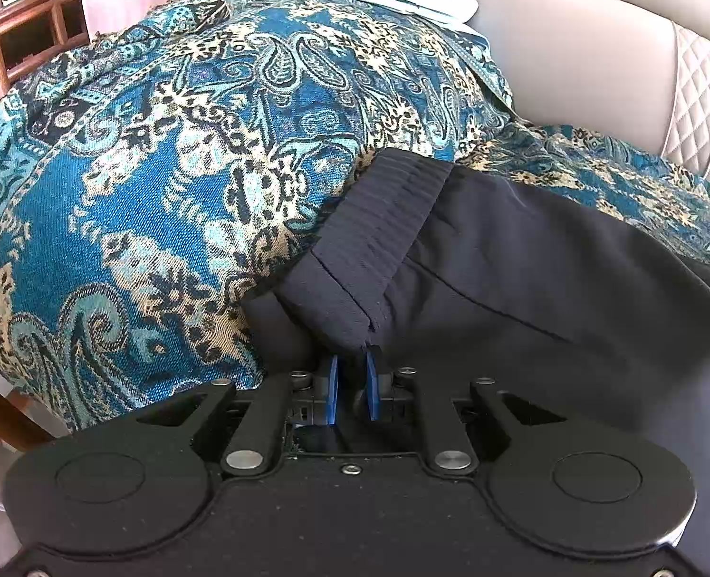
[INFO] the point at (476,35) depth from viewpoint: 15 in.
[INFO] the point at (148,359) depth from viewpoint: 5 in.
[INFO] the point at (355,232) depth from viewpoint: 7 in.
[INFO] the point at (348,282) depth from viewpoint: 6 in.
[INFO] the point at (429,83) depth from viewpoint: 11 in.
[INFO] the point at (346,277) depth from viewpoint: 6 in.
